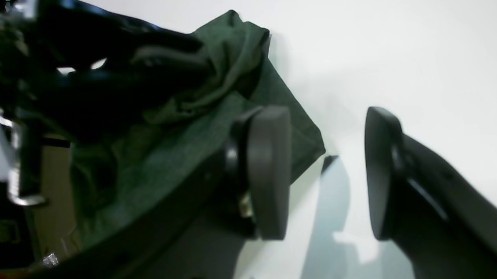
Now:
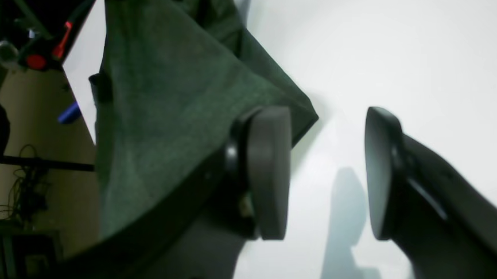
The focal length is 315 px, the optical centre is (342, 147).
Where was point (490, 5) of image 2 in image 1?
out of view
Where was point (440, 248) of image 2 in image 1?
on the gripper
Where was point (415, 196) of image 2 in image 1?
on the gripper
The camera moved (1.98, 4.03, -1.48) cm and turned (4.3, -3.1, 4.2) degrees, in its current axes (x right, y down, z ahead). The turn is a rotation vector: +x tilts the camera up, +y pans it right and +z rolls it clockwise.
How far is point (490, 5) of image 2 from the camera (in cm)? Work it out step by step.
In image 1: out of view, so can't triangulate
Depth ≈ 17.8 cm
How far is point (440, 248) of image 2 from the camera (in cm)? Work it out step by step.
In image 1: it moves with the camera, so can't triangulate
Depth ≈ 7.1 cm
